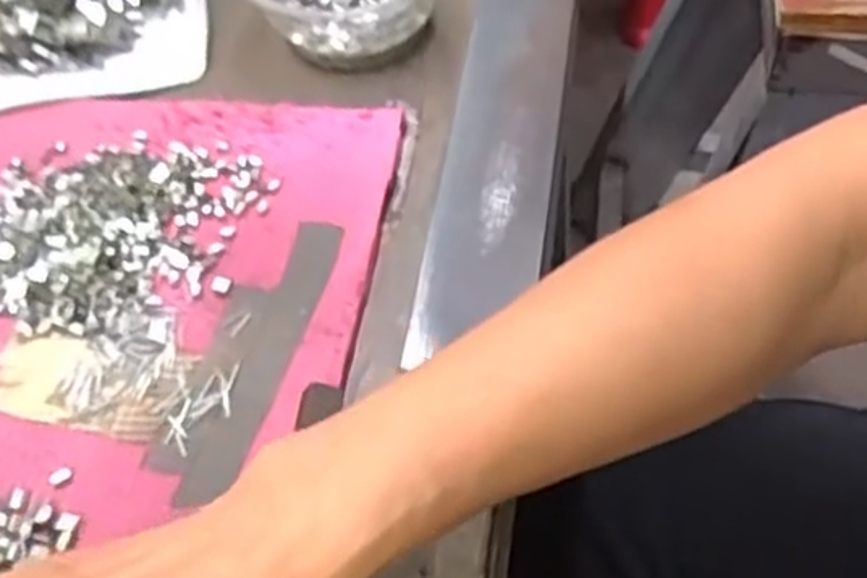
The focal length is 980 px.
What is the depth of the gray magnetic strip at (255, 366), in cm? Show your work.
Edge pixels: (319, 222), (174, 509)
True size ≈ 12.3 cm
Apparent size = √((319 − 174)² + (509 − 222)²) = 322 px
Distance from the camera = focal length × true size ÷ apparent size = 980 × 12.3 ÷ 322 = 37.4 cm
